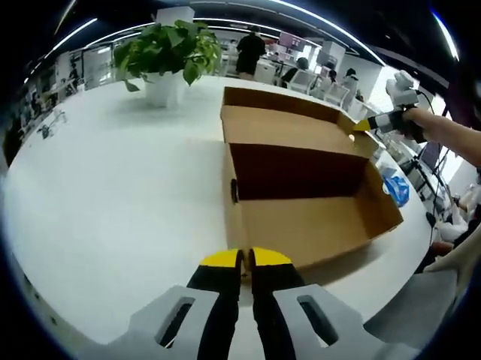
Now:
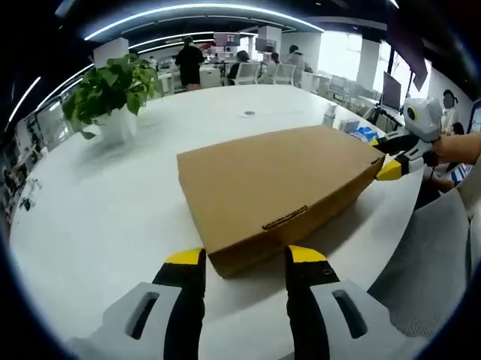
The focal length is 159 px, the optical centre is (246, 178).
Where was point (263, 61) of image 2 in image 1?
[320, 75]
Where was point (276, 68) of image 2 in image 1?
[331, 86]
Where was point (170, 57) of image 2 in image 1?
[230, 40]
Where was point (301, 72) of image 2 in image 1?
[352, 98]
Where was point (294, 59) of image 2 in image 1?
[349, 83]
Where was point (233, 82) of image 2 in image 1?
[285, 85]
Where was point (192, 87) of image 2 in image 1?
[245, 76]
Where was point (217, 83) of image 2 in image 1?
[269, 81]
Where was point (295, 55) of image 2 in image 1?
[351, 79]
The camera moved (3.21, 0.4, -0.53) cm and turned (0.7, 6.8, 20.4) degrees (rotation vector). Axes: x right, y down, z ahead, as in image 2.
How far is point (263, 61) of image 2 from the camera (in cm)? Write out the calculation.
Same point in image 1: (320, 75)
Lens distortion: too large to triangulate
Depth ≈ 294.8 cm
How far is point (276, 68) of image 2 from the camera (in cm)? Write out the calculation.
Same point in image 1: (331, 86)
Lens distortion: too large to triangulate
Depth ≈ 254.4 cm
